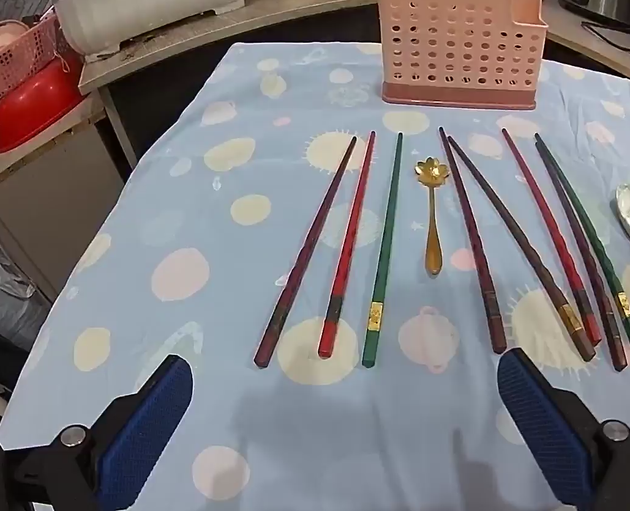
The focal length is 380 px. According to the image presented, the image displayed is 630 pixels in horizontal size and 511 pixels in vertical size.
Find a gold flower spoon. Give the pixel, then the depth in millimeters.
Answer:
(431, 220), 268 millimeters

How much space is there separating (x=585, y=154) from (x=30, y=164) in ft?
2.75

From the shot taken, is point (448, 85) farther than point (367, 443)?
Yes

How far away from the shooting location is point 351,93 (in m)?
0.42

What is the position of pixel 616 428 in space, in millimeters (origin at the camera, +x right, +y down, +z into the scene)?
(68, 41, 59)

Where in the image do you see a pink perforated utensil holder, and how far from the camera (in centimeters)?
(458,43), 32.5 centimeters

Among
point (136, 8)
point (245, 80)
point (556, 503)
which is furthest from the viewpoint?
point (136, 8)

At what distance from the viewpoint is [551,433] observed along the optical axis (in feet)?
0.24

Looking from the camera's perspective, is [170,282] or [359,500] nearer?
[359,500]

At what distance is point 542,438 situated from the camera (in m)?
0.08

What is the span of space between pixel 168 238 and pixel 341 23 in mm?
585

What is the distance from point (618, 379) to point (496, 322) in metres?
0.09

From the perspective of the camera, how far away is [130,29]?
540 millimetres

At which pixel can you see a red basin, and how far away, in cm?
[36, 104], 55.5 cm

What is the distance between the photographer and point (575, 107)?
355mm

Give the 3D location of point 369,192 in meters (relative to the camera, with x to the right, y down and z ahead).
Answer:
(0.044, -0.051, 0.298)

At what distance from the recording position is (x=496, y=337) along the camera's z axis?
19.5cm

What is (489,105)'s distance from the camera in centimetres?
36.8

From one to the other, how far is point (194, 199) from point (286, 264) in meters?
0.12

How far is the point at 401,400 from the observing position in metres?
0.18
